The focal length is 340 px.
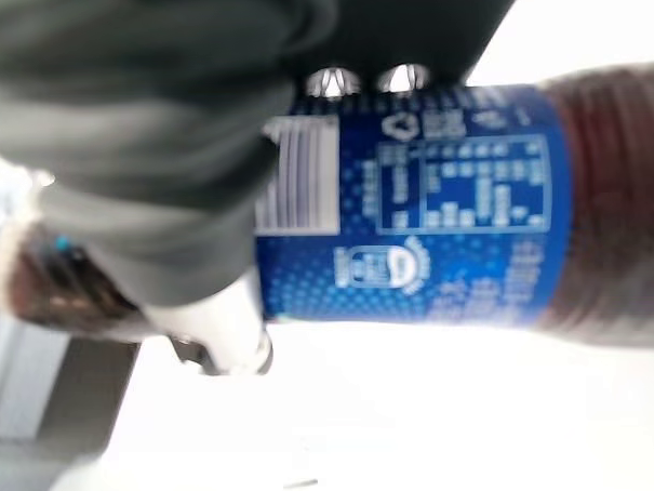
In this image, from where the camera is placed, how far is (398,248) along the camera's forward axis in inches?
3.31

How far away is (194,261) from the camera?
0.058 m

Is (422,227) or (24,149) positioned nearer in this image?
(24,149)

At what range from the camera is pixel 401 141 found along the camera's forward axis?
8.3cm

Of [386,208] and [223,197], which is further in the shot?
[386,208]

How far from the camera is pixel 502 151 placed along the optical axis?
0.246 feet

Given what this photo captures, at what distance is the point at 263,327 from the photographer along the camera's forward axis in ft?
0.256

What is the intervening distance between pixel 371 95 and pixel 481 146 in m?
0.027

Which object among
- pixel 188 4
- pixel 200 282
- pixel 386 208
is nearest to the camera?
pixel 188 4

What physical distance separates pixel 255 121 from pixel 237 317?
0.039 m

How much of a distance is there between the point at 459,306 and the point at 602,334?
30 millimetres

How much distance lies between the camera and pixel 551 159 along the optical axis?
7.2 centimetres

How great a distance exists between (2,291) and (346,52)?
9.1 cm

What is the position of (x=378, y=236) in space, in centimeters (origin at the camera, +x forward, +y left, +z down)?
(8.3, -1.2, -0.2)

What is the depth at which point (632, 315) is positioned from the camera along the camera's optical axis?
0.073 meters

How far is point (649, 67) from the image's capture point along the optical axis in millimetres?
71

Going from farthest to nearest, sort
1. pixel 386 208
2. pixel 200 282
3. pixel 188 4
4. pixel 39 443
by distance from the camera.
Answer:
pixel 39 443 → pixel 386 208 → pixel 200 282 → pixel 188 4

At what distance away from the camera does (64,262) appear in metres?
0.069

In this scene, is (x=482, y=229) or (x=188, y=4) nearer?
(x=188, y=4)

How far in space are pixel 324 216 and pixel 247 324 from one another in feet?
0.094

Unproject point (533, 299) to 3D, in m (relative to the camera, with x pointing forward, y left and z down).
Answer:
(0.078, -0.045, 0.012)

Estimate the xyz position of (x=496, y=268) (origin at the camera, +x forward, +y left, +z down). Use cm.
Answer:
(8.2, -3.9, 0.6)
